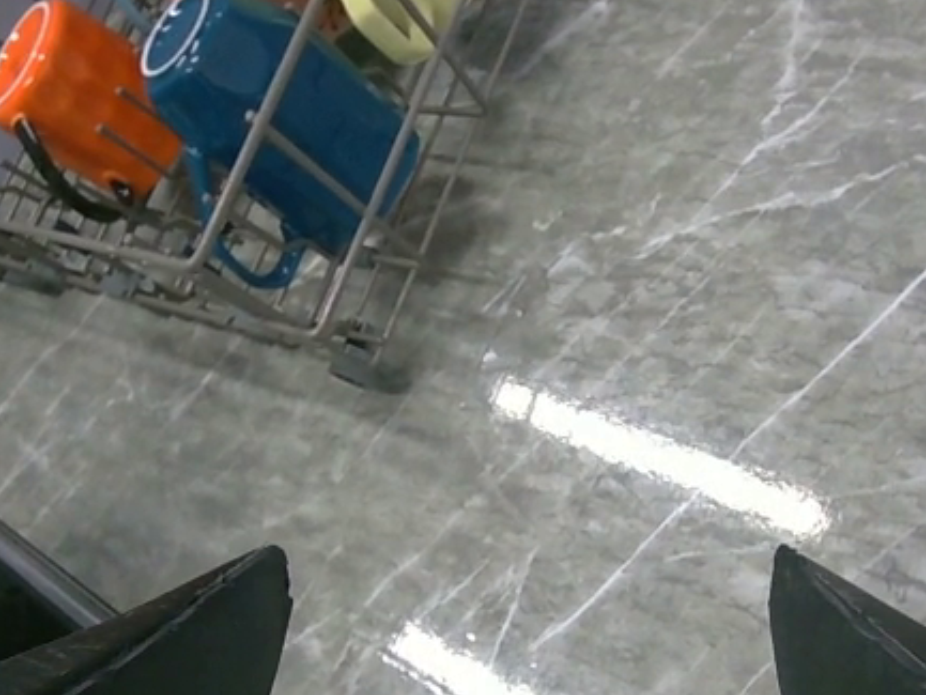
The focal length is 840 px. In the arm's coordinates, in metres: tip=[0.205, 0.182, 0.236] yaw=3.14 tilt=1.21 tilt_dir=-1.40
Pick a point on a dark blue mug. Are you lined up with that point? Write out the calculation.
Dark blue mug: at (217, 45)
Going straight down, the gripper lands at: (776, 659)
Error right in the picture ≈ -0.180 m
Error up in the picture ≈ 0.246 m
Picture right, in the arm's axes = (cos(yaw), sin(yaw)) = (cos(3.14), sin(3.14)) = (-1.000, 0.002)
Picture up, in the arm's axes = (-sin(yaw), cos(yaw)) = (-0.002, -1.000)
Move = error right × picture right + error up × picture up = -0.180 × (-1.000, 0.002) + 0.246 × (-0.002, -1.000) = (0.180, -0.246) m
Goal = tip + move = (0.205, 0.182) + (0.180, -0.246) = (0.385, -0.064) m
Length of the move = √(0.180² + (-0.246)²) = 0.305 m
Lined up (within 0.02 m)? 0.305 ≥ 0.02, so no
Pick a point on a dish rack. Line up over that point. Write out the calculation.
Dish rack: at (155, 259)
Going straight down, the gripper lands at: (776, 659)
Error right in the picture ≈ -0.190 m
Error up in the picture ≈ 0.144 m
Picture right, in the arm's axes = (cos(yaw), sin(yaw)) = (cos(3.14), sin(3.14)) = (-1.000, 0.002)
Picture up, in the arm's axes = (-sin(yaw), cos(yaw)) = (-0.002, -1.000)
Move = error right × picture right + error up × picture up = -0.190 × (-1.000, 0.002) + 0.144 × (-0.002, -1.000) = (0.190, -0.144) m
Goal = tip + move = (0.205, 0.182) + (0.190, -0.144) = (0.395, 0.038) m
Length of the move = √(0.190² + (-0.144)²) = 0.238 m
Lined up to begin with (within 0.02 m)? 0.238 ≥ 0.02, so no
